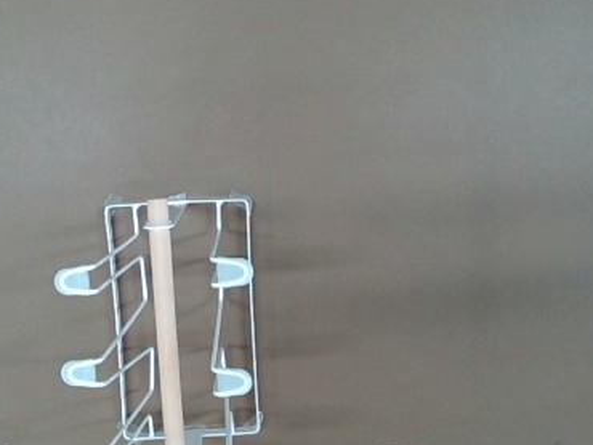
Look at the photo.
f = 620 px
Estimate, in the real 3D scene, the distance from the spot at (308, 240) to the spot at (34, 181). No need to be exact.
26 cm.
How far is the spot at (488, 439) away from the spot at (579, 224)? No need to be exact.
23 cm.
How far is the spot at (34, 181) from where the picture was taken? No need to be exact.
56 cm.
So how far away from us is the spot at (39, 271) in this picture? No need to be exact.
57 cm.
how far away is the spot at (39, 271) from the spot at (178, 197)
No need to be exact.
15 cm.
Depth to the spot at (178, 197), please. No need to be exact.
57 cm.
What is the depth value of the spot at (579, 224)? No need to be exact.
62 cm.
